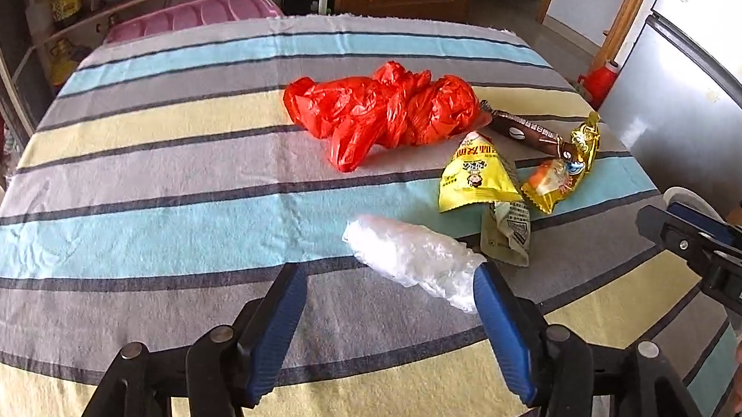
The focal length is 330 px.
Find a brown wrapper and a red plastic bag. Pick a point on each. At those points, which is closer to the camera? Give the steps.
Brown wrapper: pixel (531, 134), depth ≈ 23.2 cm
Red plastic bag: pixel (394, 107), depth ≈ 18.7 cm
Depths: 18.7 < 23.2
Closer to the camera: red plastic bag
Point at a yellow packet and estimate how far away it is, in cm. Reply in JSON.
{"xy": [475, 175], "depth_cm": 18.5}
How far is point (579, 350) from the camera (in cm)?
6.5
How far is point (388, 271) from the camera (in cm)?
14.9
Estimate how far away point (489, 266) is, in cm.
10.9
